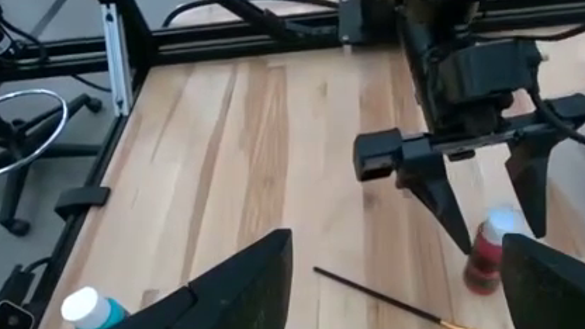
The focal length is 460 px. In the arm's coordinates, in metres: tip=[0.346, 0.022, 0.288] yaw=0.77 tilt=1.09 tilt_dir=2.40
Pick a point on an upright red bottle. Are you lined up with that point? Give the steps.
Upright red bottle: at (488, 253)
Spot straight below the gripper: below the picture
Offset right in the picture ≈ 0.074 m
Offset up in the picture ≈ 0.138 m
Picture right, in the arm's axes = (cos(yaw), sin(yaw)) = (cos(0.77), sin(0.77)) = (0.718, 0.696)
Picture up, in the arm's axes = (-sin(yaw), cos(yaw)) = (-0.696, 0.718)
Move = offset right · picture right + offset up · picture up = 0.074 · (0.718, 0.696) + 0.138 · (-0.696, 0.718) = (-0.043, 0.151) m
Goal = tip + move = (0.346, 0.022) + (-0.043, 0.151) = (0.303, 0.173) m
Length of the move = √((-0.043)² + 0.151²) = 0.157 m
Lined up (within 0.02 m)? 0.157 ≥ 0.02, so no
